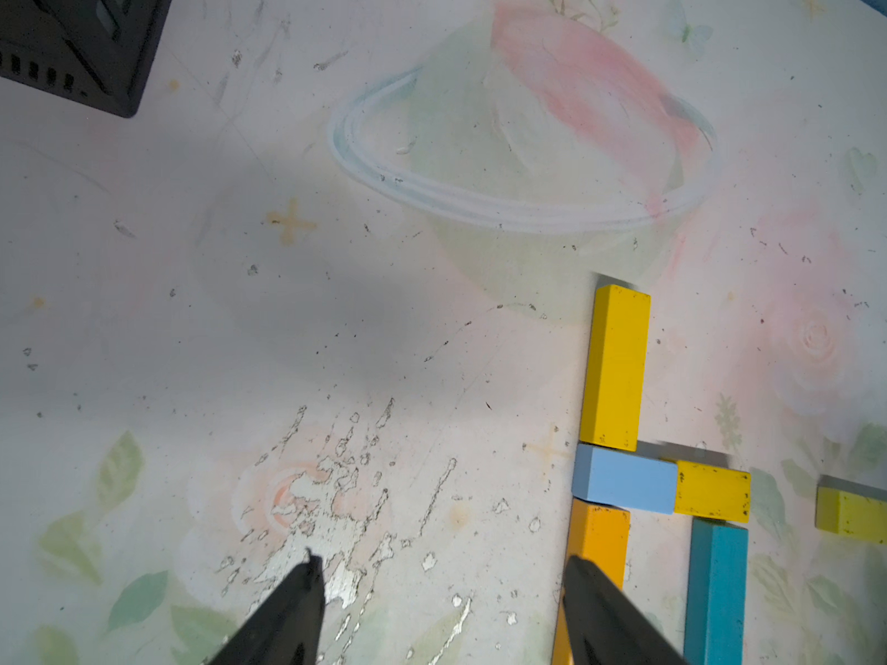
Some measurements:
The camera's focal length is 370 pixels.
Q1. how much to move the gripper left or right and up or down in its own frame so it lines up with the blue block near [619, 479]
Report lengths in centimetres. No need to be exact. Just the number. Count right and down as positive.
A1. 10, 7

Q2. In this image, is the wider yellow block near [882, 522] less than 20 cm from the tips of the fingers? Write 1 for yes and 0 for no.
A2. 0

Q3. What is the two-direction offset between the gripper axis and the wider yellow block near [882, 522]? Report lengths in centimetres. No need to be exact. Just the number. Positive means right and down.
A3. 31, 13

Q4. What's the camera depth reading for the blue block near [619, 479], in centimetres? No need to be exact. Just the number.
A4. 21

